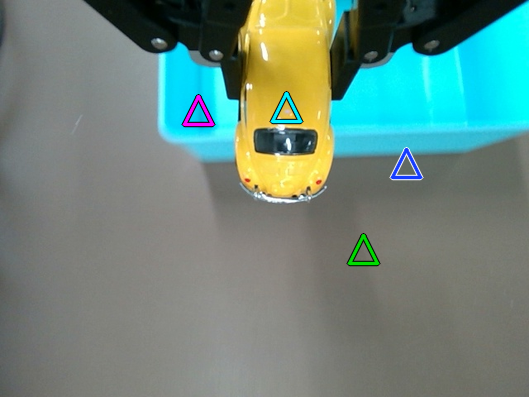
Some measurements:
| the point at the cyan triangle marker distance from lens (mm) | 138 |
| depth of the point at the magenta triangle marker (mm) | 347 |
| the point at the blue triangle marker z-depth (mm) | 347 |
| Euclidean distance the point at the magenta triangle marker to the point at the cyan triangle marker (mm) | 230 |
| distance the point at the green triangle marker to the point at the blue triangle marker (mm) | 106 |
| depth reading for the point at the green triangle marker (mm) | 335 |
